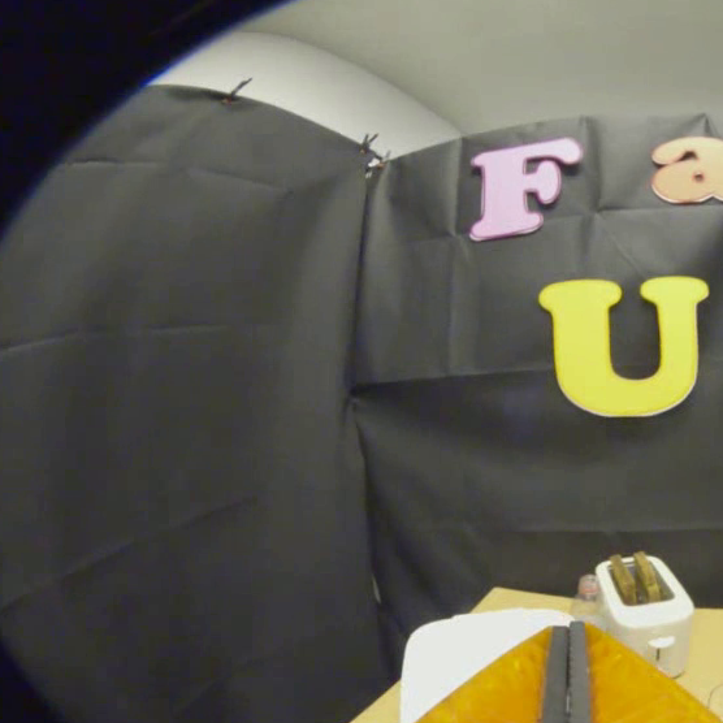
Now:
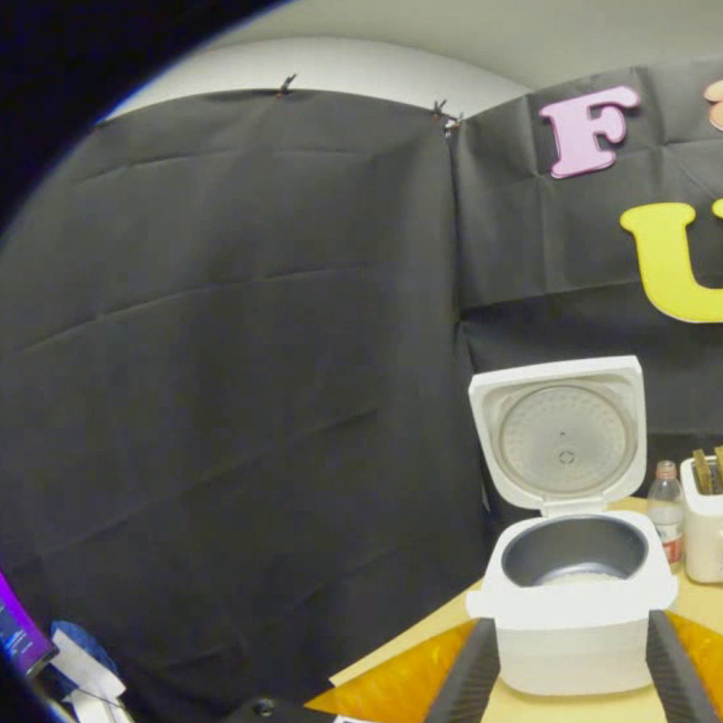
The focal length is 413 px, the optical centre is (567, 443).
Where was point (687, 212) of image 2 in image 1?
[612, 292]
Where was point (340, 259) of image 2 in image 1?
[230, 314]
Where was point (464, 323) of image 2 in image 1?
[354, 400]
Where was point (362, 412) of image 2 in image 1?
[242, 499]
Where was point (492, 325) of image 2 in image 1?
[384, 405]
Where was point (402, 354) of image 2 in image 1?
[286, 431]
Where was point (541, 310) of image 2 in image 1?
[439, 390]
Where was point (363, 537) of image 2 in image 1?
[253, 638]
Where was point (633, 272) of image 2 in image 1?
[547, 358]
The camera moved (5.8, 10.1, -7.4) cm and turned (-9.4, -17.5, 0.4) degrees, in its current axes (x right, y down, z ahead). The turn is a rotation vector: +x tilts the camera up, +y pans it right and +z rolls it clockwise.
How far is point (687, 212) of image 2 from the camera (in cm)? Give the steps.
Match in image 1: (612, 292)
Lens distortion: too large to triangulate
Depth by eye ≈ 79.7 cm
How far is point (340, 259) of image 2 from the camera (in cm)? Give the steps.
Match in image 1: (230, 314)
Lens distortion: too large to triangulate
Depth by eye ≈ 83.7 cm
